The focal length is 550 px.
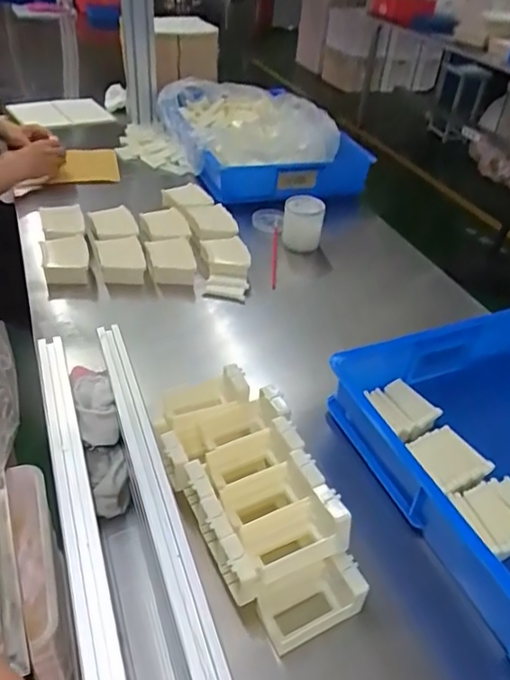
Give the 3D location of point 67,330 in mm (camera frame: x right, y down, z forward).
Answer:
(-328, -17, 951)

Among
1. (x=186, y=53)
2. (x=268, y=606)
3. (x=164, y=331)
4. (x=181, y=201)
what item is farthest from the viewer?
(x=186, y=53)

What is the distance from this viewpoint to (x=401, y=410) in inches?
29.89

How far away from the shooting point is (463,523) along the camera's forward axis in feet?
2.066

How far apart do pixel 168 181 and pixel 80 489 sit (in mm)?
873

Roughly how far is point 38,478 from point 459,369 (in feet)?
2.868

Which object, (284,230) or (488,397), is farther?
(284,230)

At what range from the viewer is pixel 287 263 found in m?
1.236

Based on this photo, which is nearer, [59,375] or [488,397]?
[59,375]

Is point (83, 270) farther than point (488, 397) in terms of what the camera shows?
Yes

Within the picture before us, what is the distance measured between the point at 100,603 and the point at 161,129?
4.811ft

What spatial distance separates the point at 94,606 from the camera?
3.261ft

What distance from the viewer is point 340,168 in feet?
4.466

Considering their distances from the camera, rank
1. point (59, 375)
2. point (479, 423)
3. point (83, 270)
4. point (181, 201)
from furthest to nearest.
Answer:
point (181, 201)
point (83, 270)
point (479, 423)
point (59, 375)

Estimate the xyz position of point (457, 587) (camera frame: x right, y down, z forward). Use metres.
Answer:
(0.233, 0.285, 0.628)

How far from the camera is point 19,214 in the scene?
53.42 inches

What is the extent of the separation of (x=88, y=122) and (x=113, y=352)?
1.582 m

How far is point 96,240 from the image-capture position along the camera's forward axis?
1.135m

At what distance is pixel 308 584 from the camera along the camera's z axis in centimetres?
58.7

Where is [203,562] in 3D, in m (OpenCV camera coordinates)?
(-0.061, 0.262, 0.644)

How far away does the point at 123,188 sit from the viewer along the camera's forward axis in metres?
1.492

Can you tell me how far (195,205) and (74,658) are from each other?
97.8 cm

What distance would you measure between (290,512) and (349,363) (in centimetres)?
25.2
